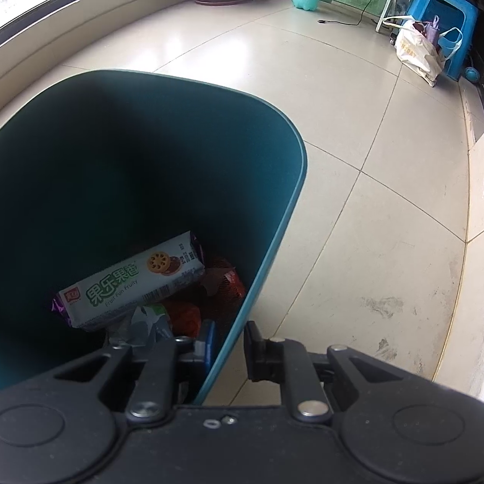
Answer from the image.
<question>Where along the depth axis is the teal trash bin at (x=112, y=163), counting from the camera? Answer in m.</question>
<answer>It's 0.248 meters away.</answer>
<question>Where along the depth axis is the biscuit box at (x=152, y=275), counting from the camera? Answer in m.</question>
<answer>It's 0.286 meters away.</answer>
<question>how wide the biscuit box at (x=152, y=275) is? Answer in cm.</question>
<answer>Roughly 4.9 centimeters.</answer>
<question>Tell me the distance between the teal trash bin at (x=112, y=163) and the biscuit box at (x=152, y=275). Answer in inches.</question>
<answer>4.8 inches</answer>
